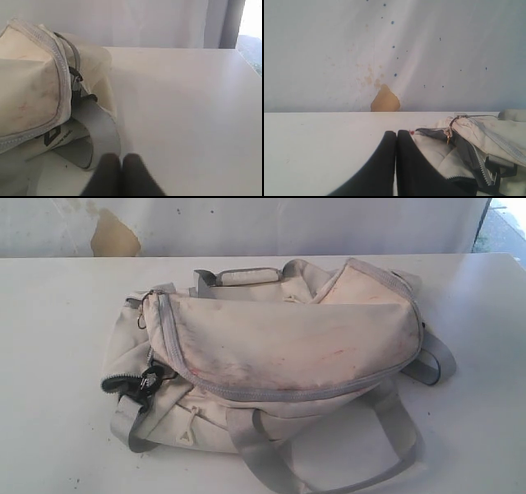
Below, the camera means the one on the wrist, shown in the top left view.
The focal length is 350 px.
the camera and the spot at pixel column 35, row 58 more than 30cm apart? yep
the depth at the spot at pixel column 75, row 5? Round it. 69cm
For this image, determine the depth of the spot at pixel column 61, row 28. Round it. 72cm
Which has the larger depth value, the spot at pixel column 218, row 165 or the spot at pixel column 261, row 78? the spot at pixel column 261, row 78
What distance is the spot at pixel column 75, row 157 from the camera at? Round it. 41cm
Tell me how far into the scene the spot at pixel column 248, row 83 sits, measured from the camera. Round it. 64cm
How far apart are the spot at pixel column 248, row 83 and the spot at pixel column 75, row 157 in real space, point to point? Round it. 37cm
